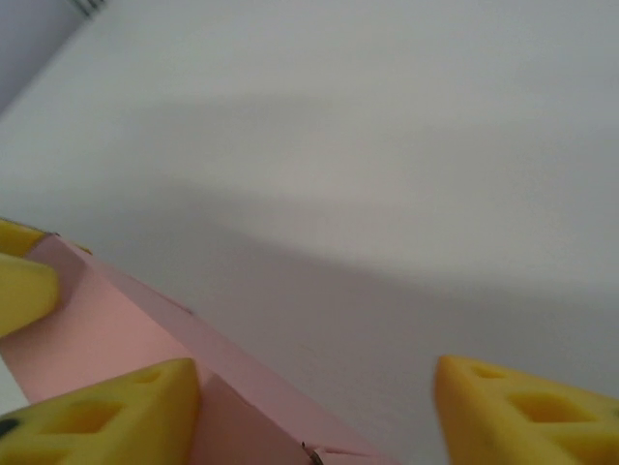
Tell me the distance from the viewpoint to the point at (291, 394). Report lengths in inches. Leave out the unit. 6.9
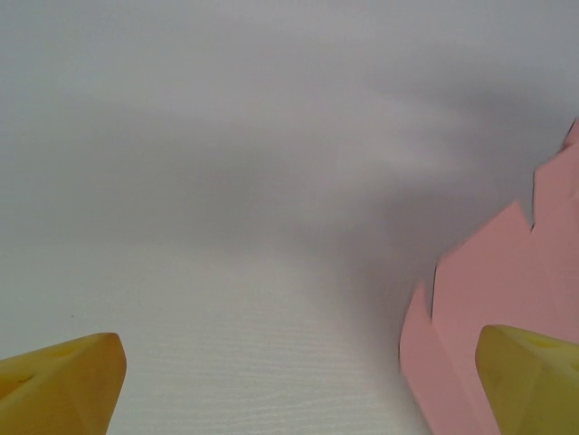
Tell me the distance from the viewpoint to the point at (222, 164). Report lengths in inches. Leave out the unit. 11.1
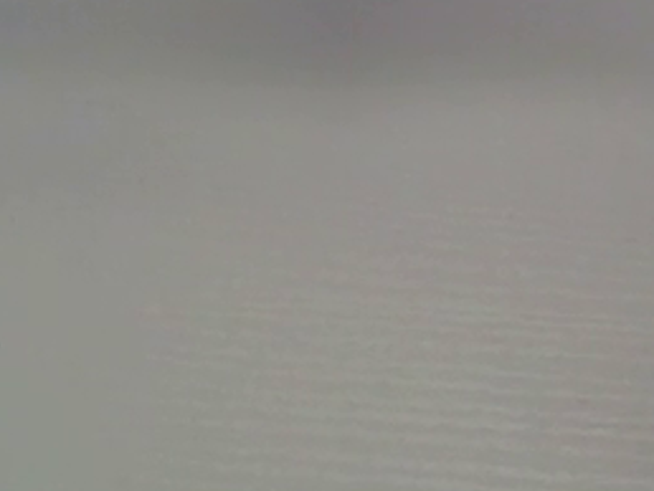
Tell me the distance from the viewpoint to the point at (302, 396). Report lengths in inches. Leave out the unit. 9.5
